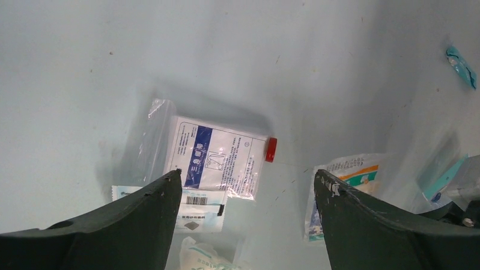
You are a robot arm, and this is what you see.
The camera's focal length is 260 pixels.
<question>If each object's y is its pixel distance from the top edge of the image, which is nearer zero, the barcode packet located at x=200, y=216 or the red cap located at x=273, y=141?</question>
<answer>the red cap</answer>
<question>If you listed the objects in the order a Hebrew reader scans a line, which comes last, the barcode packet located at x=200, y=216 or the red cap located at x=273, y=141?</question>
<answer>the barcode packet</answer>
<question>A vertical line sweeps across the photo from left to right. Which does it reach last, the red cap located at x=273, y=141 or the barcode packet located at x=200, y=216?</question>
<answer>the red cap</answer>
